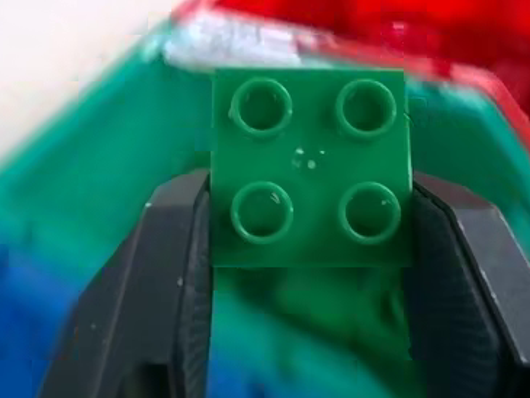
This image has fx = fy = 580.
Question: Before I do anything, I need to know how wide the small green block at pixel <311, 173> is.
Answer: 0.030 m

